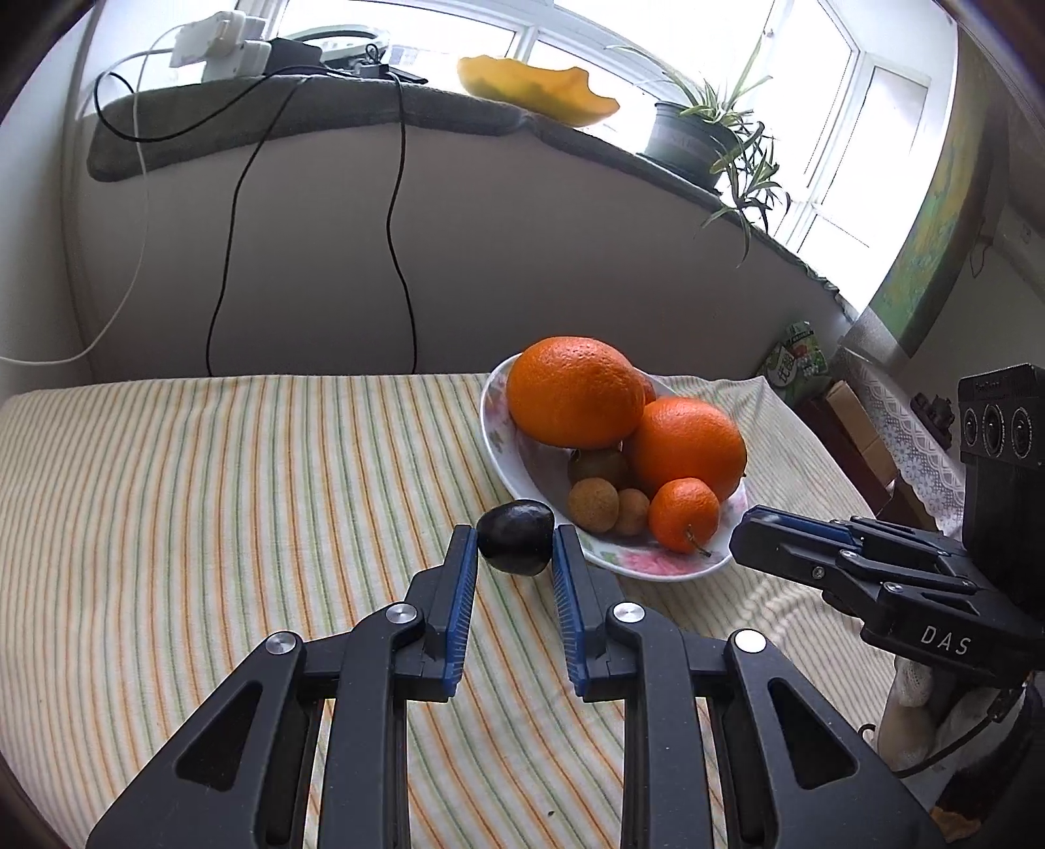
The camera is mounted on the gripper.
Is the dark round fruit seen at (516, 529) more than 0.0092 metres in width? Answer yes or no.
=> Yes
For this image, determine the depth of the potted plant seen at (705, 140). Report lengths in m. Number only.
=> 0.396
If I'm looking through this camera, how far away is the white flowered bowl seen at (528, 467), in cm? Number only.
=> 20.6
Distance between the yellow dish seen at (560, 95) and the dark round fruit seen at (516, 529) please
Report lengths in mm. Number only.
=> 397
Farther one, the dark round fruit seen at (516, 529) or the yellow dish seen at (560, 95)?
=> yellow dish
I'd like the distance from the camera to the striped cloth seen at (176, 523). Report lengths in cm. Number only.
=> 13.1
